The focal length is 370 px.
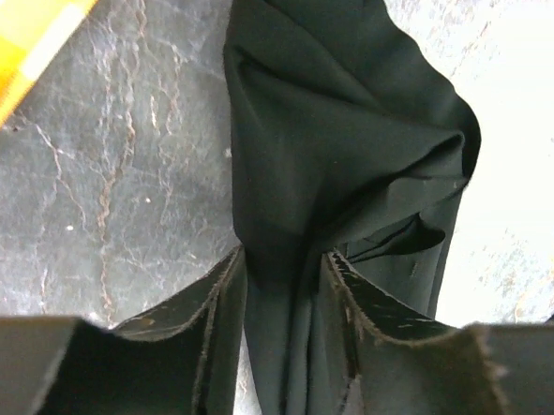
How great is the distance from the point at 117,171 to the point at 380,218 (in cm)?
9.8

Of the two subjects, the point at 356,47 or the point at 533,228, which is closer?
the point at 356,47

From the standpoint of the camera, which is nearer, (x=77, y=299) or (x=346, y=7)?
(x=346, y=7)

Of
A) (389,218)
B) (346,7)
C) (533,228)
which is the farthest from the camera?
(533,228)

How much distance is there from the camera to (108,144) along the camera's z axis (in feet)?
0.409

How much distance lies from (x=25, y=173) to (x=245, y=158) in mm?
73

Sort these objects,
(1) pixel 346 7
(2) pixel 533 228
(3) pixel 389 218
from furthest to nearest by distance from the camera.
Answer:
(2) pixel 533 228 > (3) pixel 389 218 > (1) pixel 346 7

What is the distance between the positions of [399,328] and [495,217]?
5.37 inches

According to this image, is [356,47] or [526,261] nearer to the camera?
[356,47]

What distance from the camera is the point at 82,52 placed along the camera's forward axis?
11.3 cm

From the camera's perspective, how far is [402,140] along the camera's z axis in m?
0.134

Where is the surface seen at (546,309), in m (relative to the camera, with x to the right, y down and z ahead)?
(0.160, 0.061, 0.212)

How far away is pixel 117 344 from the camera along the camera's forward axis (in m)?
0.040

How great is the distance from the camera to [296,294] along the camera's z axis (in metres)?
0.158

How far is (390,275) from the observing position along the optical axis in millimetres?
164

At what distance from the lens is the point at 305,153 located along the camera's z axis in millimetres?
132

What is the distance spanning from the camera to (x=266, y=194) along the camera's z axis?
0.440ft

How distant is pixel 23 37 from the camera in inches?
4.01

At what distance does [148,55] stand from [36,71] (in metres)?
0.032

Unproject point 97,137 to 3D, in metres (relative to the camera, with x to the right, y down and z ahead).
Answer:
(-0.060, -0.023, 0.123)

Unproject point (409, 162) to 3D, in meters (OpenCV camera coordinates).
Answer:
(0.050, -0.017, 0.138)

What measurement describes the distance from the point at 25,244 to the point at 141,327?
88 millimetres
